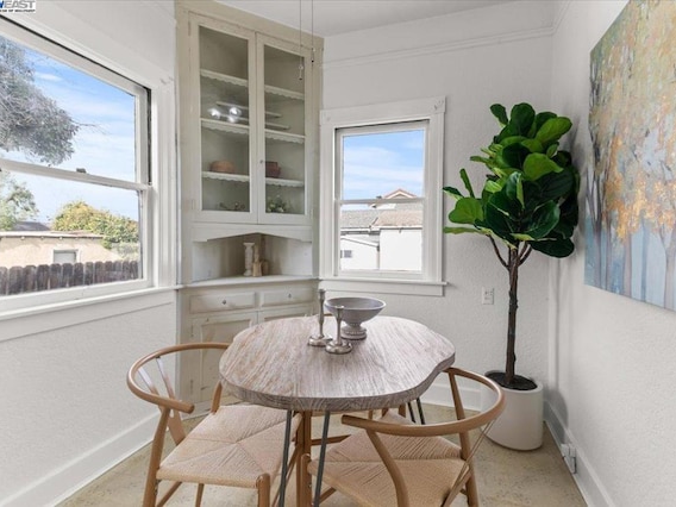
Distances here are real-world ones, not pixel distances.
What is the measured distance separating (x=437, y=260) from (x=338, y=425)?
1.37 metres

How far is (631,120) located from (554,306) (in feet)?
4.63

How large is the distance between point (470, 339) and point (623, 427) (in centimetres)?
126

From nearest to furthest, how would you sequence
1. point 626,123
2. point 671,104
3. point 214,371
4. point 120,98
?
point 671,104 < point 626,123 < point 120,98 < point 214,371

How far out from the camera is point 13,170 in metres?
1.61

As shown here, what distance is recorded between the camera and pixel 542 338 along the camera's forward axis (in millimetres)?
2545

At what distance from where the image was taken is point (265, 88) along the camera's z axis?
2822mm

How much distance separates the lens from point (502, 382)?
2.24m

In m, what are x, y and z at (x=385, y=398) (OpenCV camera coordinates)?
(0.13, 0.41, 1.01)

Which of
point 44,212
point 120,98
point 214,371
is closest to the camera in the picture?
point 44,212

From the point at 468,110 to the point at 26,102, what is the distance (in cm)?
262

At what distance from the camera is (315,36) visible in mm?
2927

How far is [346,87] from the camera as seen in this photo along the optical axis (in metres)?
2.94

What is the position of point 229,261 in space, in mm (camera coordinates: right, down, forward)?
(-922, 66, 3059)

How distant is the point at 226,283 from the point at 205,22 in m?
1.85

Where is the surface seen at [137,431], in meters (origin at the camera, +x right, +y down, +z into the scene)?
(-1.20, 1.07, 2.17)

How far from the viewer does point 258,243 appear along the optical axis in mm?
3128

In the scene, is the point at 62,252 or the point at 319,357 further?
the point at 62,252

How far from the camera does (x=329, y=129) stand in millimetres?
2972

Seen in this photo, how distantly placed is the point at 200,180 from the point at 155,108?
1.70ft

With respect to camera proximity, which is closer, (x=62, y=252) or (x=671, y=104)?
(x=671, y=104)

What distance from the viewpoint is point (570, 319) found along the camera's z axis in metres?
2.11

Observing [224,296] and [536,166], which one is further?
[224,296]
